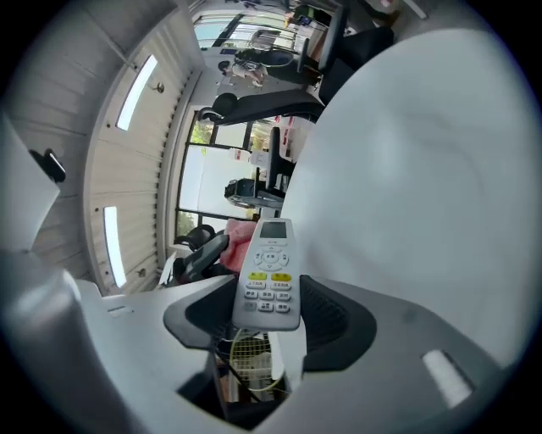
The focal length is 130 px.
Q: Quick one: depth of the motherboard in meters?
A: Motherboard not found.
Q: For the spot at (180, 167) and the remote control, which is farther from the camera?
A: The spot at (180, 167).
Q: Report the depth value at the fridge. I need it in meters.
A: No fridge in view.
